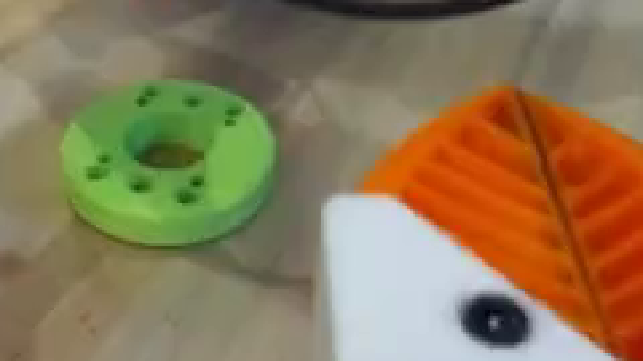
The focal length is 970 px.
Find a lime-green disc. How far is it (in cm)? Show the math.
Pixel: (167, 143)
Edge pixels: (62, 163), (274, 163)
Size in pixels = 274 − 62 = 212 px
Actual size ≈ 8.6 cm
Depth = focal length × actual size / size in pixels = 970 × 8.6 / 212 = 39.3 cm
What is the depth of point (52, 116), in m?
0.446
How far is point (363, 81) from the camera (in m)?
0.483
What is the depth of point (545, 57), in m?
0.510
